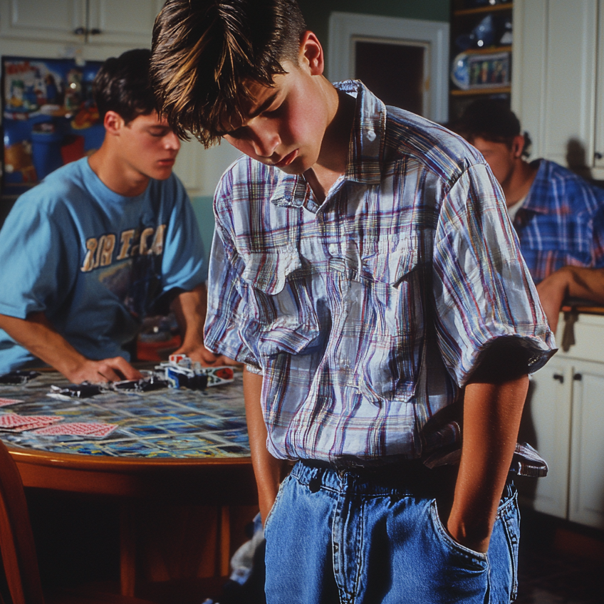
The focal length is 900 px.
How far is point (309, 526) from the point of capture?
109cm

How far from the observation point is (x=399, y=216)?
1.03 metres

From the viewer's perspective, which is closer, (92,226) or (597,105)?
(92,226)

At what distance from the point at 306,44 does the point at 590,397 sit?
2.83 m

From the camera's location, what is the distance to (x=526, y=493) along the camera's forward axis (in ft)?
12.4

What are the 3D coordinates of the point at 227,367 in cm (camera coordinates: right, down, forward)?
(-20, 18, 243)

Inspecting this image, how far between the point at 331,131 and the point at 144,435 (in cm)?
99

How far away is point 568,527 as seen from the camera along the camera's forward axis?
3.65m

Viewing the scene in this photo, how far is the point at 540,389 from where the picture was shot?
371 centimetres

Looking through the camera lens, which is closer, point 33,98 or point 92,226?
point 92,226

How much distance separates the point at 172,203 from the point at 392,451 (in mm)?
1899

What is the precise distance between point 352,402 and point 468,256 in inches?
8.9

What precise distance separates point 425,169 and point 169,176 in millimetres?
1798

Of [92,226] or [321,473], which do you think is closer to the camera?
[321,473]

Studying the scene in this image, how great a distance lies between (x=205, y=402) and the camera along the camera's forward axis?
2181 mm

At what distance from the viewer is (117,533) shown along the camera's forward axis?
213 cm

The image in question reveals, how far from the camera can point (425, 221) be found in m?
1.01

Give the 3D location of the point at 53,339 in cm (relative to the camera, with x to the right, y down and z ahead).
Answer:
(-65, 10, 238)

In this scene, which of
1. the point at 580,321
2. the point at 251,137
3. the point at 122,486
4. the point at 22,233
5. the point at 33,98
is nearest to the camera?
the point at 251,137

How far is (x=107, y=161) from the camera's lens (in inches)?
101

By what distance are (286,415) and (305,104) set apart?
38 cm

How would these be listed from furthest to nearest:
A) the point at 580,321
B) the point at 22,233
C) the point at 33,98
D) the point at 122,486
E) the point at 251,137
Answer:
the point at 33,98
the point at 580,321
the point at 22,233
the point at 122,486
the point at 251,137

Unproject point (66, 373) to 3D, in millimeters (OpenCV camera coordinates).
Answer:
(-616, 187, 2370)
